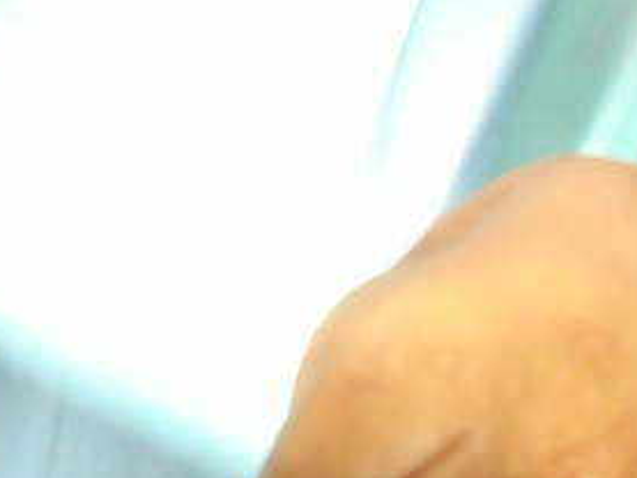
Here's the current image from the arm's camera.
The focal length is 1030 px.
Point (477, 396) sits 7.7 cm from the camera.
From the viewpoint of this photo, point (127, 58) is 25.7 cm away.
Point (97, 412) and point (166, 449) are 2.8 cm apart.
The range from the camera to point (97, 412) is 35.8 cm.
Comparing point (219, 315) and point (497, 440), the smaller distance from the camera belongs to point (497, 440).
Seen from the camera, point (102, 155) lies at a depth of 25.9 cm.
